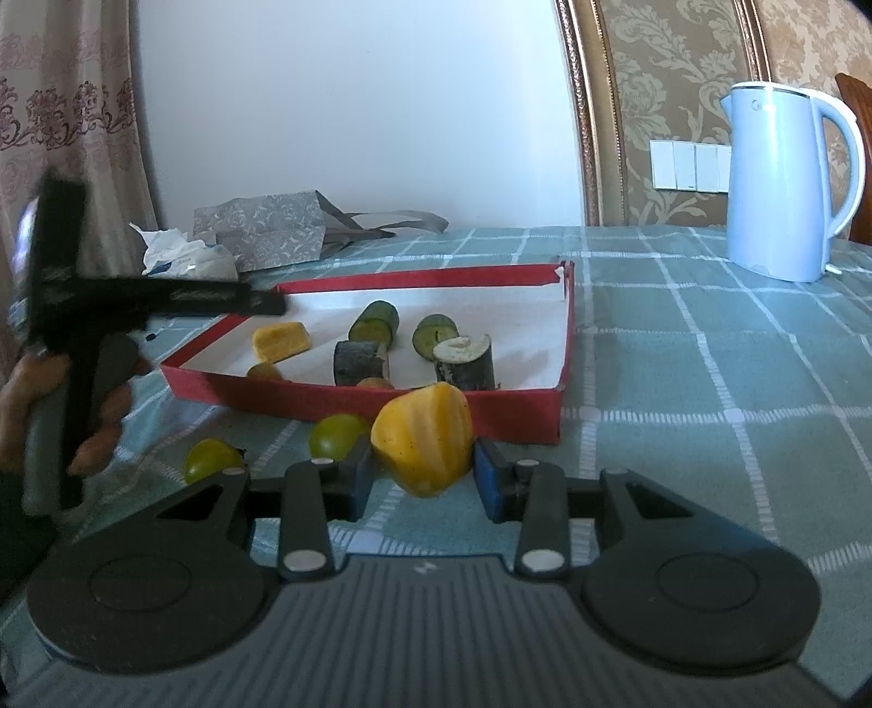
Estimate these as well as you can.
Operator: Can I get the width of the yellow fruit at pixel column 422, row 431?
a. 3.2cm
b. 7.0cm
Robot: a.
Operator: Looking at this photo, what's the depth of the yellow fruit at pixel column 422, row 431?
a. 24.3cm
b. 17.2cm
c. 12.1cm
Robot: c.
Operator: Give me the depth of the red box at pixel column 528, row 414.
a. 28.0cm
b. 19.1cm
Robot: b.
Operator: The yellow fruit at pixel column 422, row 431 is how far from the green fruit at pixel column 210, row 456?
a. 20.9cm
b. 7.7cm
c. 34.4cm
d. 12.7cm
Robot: d.
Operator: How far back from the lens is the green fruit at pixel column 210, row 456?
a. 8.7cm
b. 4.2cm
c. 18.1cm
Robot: c.
